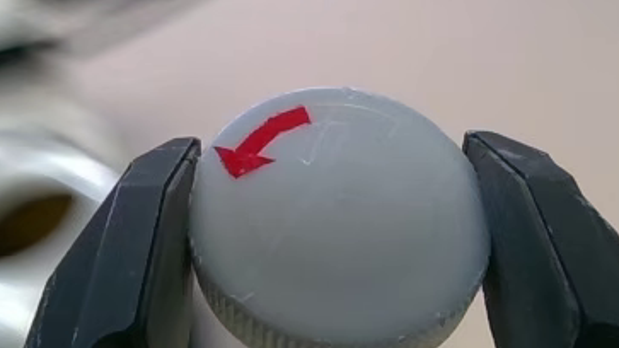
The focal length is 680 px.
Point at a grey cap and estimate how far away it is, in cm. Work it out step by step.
Location: (336, 227)
Edges: (189, 240), (486, 226)
Apparent size = √((486 − 189)² + (240 − 226)²) = 297 px
True size ≈ 4.9 cm
Distance from the camera = focal length × true size ÷ apparent size = 680 × 4.9 ÷ 297 = 11.2 cm
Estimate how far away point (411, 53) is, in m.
0.57
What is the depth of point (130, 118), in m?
0.49
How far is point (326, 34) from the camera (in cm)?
59.0
